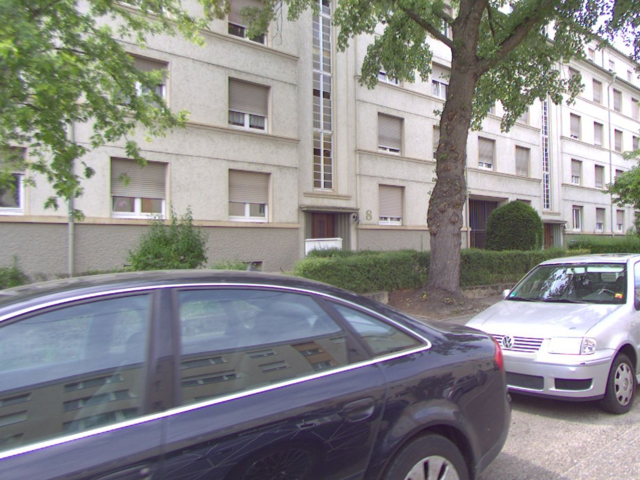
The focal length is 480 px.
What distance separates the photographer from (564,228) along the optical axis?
97.1 ft

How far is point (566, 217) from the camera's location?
2973 centimetres

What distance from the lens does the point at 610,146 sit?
110ft

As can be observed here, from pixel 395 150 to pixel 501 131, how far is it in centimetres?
808

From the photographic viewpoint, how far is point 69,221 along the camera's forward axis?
527 inches

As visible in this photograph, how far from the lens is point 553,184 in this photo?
29462 mm

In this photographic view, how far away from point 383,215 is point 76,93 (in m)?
15.9

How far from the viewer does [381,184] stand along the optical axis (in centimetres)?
2047

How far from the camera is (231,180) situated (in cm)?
1646

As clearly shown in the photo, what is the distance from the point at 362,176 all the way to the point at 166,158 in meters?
7.86

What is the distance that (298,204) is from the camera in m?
17.8

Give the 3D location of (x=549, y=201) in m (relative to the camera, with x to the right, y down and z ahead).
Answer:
(14.56, -2.34, 29.33)

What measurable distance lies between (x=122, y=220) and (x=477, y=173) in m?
17.2

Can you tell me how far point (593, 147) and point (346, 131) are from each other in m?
22.1

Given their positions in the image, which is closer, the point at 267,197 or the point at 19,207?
the point at 19,207

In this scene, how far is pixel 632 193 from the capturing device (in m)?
23.3

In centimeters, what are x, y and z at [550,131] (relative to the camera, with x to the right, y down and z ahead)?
(1475, -669, 2955)

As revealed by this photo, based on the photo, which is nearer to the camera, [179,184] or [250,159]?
[179,184]

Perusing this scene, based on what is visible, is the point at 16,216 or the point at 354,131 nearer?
the point at 16,216

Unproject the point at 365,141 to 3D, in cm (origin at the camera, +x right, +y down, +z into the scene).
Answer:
(190, -395, 1974)

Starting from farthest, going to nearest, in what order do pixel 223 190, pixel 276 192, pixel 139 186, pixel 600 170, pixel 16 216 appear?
pixel 600 170, pixel 276 192, pixel 223 190, pixel 139 186, pixel 16 216

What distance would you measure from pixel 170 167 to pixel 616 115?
33.8m

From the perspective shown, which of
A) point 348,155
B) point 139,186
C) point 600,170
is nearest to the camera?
point 139,186
